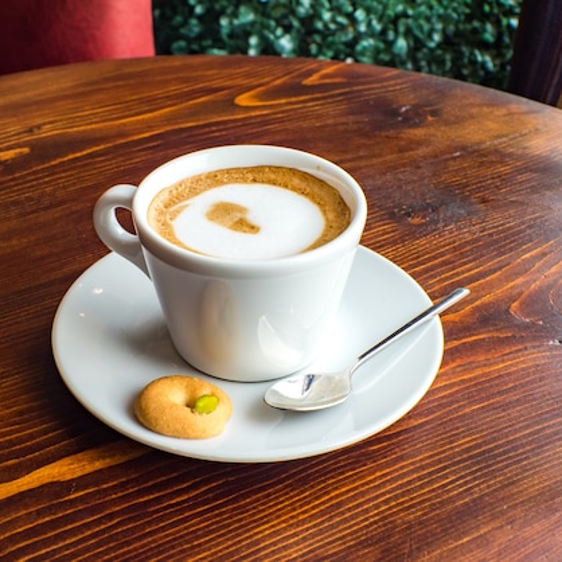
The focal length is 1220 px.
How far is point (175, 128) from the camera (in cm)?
66.5
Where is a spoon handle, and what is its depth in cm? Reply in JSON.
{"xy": [413, 324], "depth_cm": 49.4}
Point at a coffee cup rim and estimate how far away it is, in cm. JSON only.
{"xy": [245, 160], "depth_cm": 52.0}
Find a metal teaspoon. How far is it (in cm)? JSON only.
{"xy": [342, 379], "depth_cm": 47.3}
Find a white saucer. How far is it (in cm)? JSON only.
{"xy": [254, 430], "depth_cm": 45.0}
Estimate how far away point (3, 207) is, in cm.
59.2
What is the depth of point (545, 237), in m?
0.579
